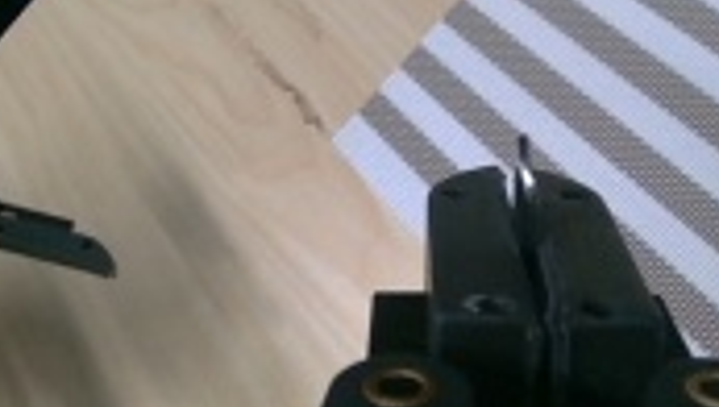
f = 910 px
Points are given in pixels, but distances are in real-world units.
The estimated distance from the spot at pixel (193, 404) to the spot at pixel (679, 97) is 19.7 centimetres.
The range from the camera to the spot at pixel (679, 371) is 7.3 centimetres.
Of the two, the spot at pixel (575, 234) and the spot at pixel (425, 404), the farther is the spot at pixel (575, 234).
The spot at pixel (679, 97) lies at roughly 26.8 centimetres from the camera.
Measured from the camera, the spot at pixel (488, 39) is 31.2 centimetres away.
